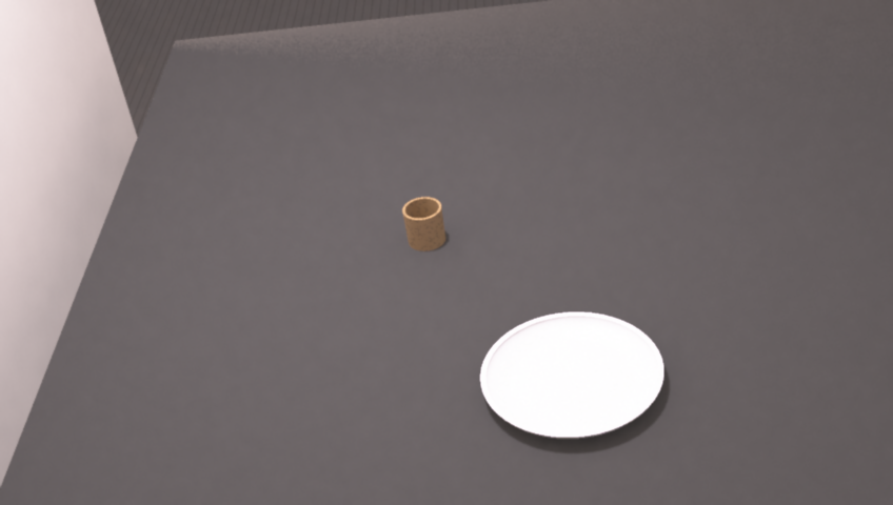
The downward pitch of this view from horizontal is 37°.
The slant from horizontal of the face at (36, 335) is 90°.
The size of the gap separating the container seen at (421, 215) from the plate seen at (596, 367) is 14.5 cm.
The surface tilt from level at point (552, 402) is 0°.
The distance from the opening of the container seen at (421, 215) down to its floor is 2.6 cm.
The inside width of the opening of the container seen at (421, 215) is 3.0 cm.
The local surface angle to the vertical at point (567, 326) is 64°.
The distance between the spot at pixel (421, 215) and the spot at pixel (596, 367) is 24.3 cm.
